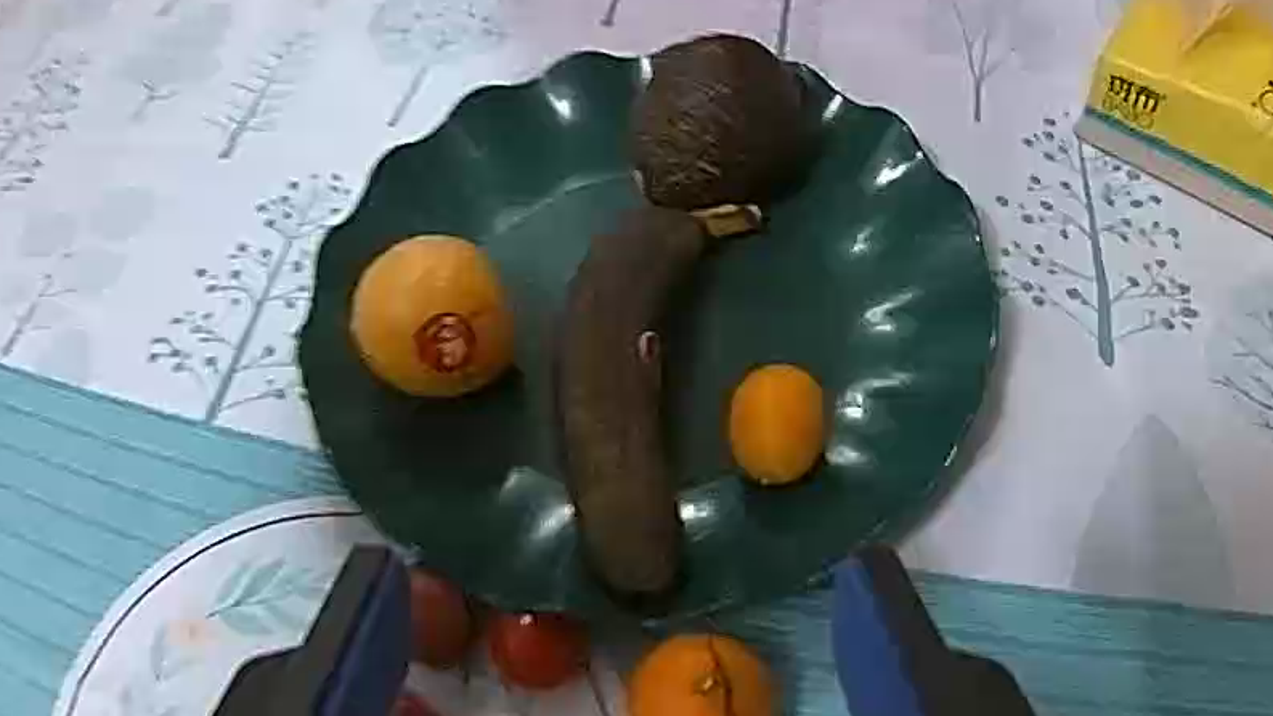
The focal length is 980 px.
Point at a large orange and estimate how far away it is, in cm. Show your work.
Position in the image: (432, 313)
Opposite edges: (349, 317), (512, 317)
Apparent size = 512 − 349 = 163 px
Real size ≈ 5.5 cm
Distance from the camera = focal length × real size ÷ apparent size = 980 × 5.5 ÷ 163 = 33.1 cm
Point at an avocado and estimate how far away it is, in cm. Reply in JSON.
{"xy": [715, 121], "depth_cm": 34.4}
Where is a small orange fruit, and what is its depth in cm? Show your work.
Position in the image: (779, 424)
Opposite edges: (776, 365), (776, 487)
Apparent size = 487 − 365 = 122 px
Real size ≈ 3.7 cm
Distance from the camera = focal length × real size ÷ apparent size = 980 × 3.7 ÷ 122 = 29.7 cm
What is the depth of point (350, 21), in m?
0.493
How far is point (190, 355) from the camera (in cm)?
37.0
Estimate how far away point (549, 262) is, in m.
0.369
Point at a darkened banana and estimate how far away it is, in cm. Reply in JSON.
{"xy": [625, 394], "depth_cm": 29.3}
